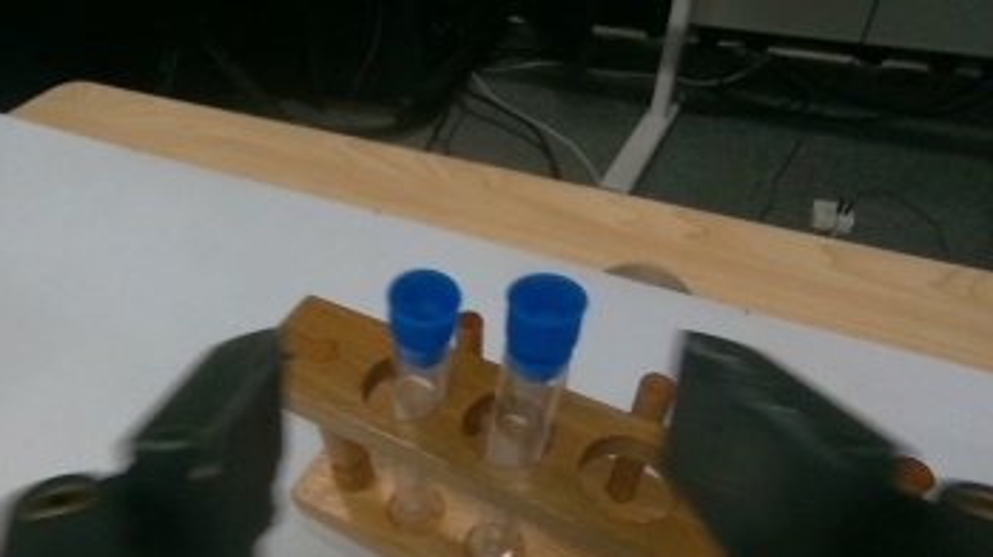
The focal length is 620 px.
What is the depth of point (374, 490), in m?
0.223
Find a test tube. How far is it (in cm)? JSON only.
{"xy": [547, 299], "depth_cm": 12.8}
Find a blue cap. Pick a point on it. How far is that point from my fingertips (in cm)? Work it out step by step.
Where the fingertips would meet: pixel (463, 376), depth ≈ 11.2 cm
Blue cap: pixel (425, 294), depth ≈ 13.6 cm
Ahead = object depth − fingertip depth = 13.6 − 11.2 = 2.4 cm
Right of the fingertips ≈ -0.6 cm
Down from the fingertips ≈ -1.7 cm
Distance = √(ahead² + right² + down²) = √(2.4² + (-0.6)² + (-1.7)²) = 3.0 cm
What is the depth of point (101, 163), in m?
0.428
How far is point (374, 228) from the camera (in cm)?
35.2
